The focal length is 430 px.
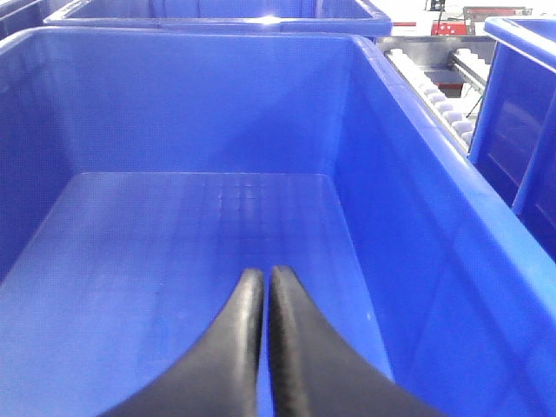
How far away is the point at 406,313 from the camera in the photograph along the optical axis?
269 millimetres

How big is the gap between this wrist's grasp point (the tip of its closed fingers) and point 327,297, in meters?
0.24

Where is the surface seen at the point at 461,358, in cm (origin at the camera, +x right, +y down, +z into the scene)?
(9.0, 7.8, 20.0)

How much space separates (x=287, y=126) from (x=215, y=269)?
180 mm

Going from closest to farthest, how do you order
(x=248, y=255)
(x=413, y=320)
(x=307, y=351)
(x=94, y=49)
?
1. (x=307, y=351)
2. (x=413, y=320)
3. (x=248, y=255)
4. (x=94, y=49)

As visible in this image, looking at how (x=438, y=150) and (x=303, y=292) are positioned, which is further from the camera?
(x=438, y=150)

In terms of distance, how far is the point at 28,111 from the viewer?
15.45 inches

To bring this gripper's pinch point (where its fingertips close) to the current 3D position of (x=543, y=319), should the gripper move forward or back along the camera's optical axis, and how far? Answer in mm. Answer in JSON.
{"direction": "forward", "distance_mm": 23}

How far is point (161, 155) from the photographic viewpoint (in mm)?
482

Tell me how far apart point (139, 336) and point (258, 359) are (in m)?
0.26

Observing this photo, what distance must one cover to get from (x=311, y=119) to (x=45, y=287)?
29.7 centimetres

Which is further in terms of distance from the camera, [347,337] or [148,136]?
[148,136]

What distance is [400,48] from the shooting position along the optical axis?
957 mm

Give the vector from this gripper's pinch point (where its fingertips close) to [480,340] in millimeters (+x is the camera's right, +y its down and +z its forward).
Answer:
(90, 34, 64)

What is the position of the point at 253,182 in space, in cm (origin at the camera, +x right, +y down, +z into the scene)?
(-1.8, -0.8, 48.3)

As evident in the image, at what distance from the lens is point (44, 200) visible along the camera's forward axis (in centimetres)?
42.4

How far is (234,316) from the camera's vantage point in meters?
0.09

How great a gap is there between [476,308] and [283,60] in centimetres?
30.9

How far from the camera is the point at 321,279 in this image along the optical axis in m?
0.36

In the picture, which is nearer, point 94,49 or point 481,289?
point 481,289

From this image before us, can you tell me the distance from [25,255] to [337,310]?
276 mm

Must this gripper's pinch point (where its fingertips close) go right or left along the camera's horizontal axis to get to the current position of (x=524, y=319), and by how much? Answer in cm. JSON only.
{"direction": "right", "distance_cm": 9.1}

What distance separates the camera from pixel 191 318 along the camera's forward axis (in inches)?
12.90

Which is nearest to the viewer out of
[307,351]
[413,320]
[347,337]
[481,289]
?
[307,351]

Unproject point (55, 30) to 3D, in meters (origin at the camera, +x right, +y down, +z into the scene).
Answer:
(-0.204, -0.152, 0.410)

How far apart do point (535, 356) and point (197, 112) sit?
37.5cm

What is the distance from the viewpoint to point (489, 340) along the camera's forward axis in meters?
0.18
